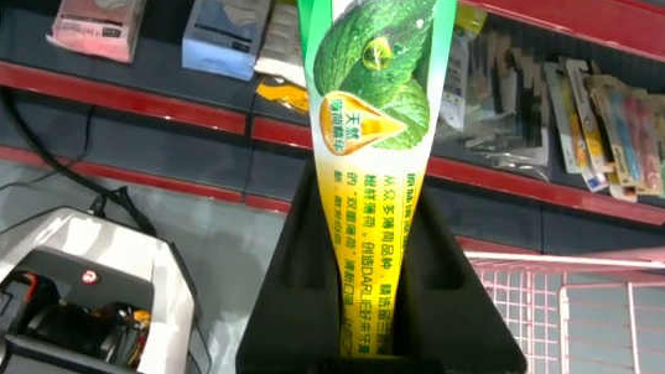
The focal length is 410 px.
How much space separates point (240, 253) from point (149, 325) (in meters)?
0.33

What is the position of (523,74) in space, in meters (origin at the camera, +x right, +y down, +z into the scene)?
(0.360, -0.213, 0.776)

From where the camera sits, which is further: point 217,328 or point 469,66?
point 217,328

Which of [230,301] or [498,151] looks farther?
[230,301]

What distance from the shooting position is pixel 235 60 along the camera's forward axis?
0.67 meters

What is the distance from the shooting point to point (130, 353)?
851 millimetres

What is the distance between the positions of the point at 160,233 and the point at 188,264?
117 mm

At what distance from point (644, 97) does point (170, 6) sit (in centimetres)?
96.0

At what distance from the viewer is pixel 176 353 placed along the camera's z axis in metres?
0.85

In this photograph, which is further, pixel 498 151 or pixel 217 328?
pixel 217 328

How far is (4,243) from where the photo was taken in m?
0.86

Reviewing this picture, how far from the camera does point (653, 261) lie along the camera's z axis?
0.52 m

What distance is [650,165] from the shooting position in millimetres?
813

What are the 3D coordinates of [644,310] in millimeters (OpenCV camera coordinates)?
(1032, 408, 1371)

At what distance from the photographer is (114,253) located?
92.9 cm

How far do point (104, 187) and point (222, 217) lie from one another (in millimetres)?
315

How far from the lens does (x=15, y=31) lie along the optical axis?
0.64 metres

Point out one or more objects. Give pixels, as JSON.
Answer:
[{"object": "red-framed cart", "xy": [622, 328]}]
